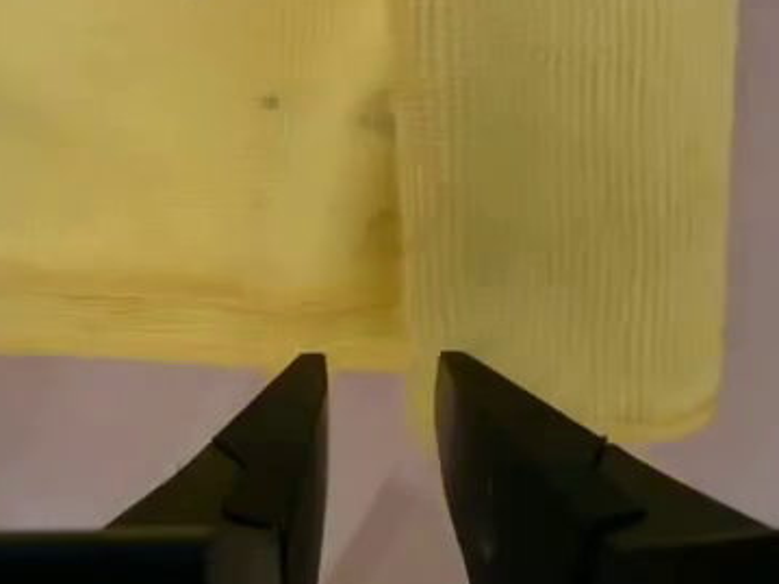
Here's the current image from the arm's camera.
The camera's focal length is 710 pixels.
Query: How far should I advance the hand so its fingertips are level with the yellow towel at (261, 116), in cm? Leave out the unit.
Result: 3.0
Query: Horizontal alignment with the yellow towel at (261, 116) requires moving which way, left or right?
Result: left
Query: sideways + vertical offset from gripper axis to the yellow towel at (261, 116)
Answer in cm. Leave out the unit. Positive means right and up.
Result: (-1.8, 3.8)
